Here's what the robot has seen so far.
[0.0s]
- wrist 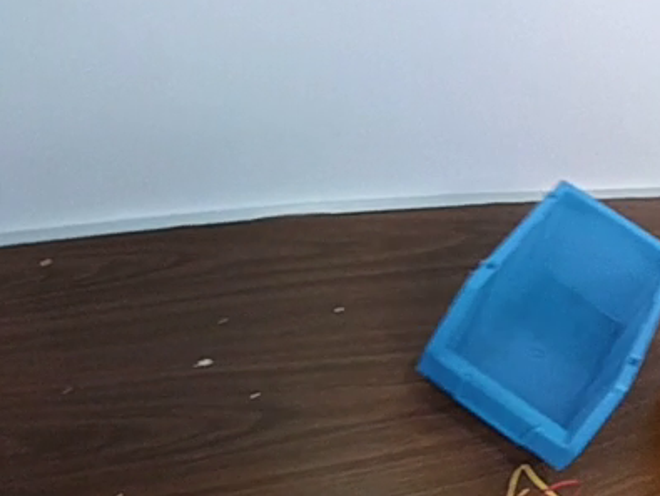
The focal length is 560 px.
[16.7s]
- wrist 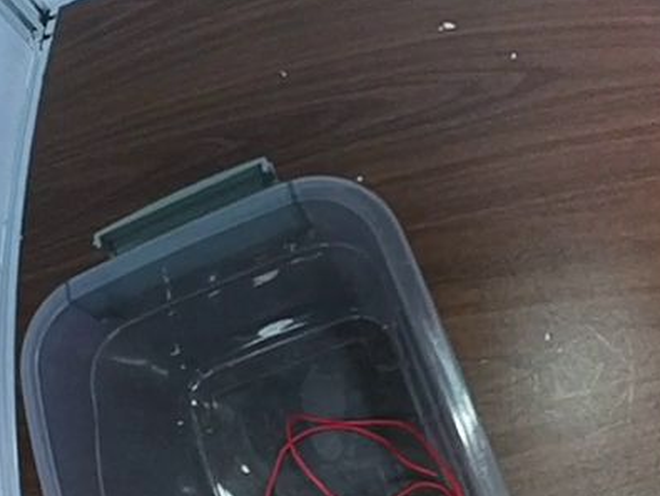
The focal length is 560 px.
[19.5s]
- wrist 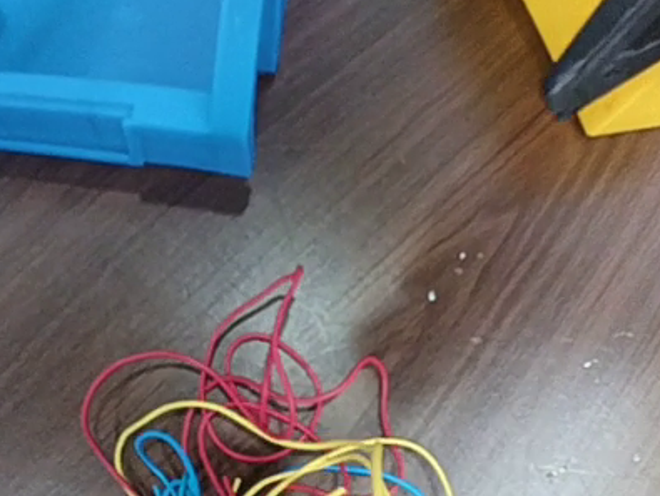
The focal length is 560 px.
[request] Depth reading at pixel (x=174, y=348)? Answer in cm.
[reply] 20.3
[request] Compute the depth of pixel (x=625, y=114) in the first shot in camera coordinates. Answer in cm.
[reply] 66.0
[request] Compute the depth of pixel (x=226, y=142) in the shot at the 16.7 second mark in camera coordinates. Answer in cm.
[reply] 39.4
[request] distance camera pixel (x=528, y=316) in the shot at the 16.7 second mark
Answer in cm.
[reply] 30.6
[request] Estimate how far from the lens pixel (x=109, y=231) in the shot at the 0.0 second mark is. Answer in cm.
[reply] 57.9
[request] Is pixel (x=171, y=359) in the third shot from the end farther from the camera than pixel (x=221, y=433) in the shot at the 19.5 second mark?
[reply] yes
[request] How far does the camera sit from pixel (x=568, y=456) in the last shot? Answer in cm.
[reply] 20.7
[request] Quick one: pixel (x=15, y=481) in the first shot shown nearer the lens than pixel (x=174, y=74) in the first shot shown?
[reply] yes
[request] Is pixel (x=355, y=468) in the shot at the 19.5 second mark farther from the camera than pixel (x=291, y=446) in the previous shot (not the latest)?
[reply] no
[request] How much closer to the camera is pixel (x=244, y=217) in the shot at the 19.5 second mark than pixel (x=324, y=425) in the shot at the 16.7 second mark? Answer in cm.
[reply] 8.7
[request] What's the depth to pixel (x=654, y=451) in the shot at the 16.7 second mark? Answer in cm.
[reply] 26.2
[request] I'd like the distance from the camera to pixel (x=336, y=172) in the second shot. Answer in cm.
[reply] 36.5
